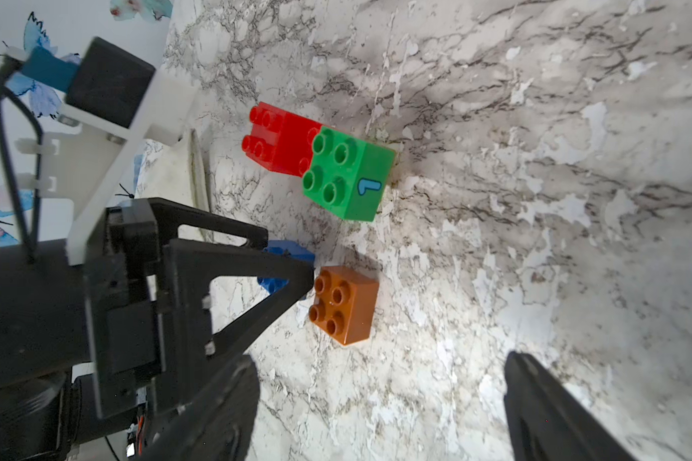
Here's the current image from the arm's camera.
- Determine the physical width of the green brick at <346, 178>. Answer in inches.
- Probably around 1.3 in.
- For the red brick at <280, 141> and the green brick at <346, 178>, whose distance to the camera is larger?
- The red brick sits farther back.
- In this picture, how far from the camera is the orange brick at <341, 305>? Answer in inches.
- Around 7.1 in.
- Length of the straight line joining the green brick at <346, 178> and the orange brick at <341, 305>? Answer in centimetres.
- It's about 7.5 cm.
